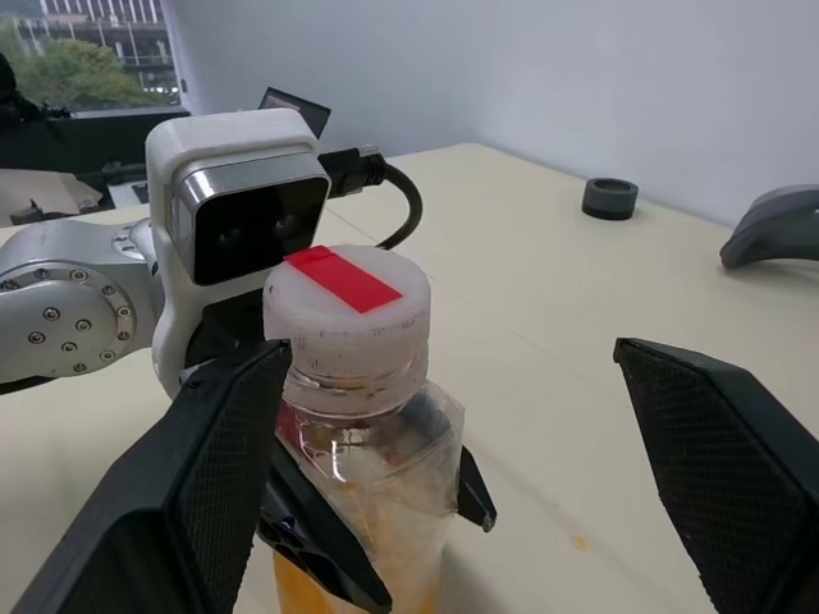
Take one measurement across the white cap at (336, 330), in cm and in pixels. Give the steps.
Actual span ≈ 4.0 cm
Opposite edges: (265, 330), (429, 330)
Apparent span = 429 − 265 = 164 px
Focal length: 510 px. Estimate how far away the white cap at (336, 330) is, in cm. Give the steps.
Distance from the camera = focal length × actual span ÷ apparent span = 510 × 4.0 ÷ 164 = 12.4 cm
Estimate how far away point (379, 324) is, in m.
0.11
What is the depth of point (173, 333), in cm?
17.7
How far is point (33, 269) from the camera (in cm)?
19.0
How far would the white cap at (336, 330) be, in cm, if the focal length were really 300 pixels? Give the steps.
Distance from the camera = focal length × actual span ÷ apparent span = 300 × 4.0 ÷ 164 = 7.3 cm
